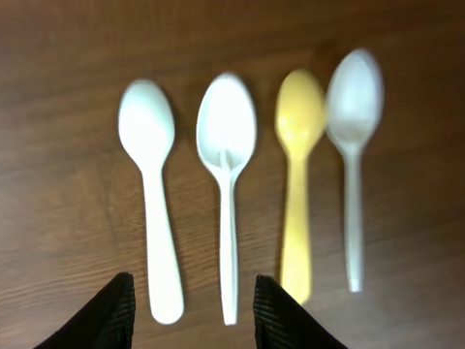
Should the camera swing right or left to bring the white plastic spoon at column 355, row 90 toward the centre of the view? right
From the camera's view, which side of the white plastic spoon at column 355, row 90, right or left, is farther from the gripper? right
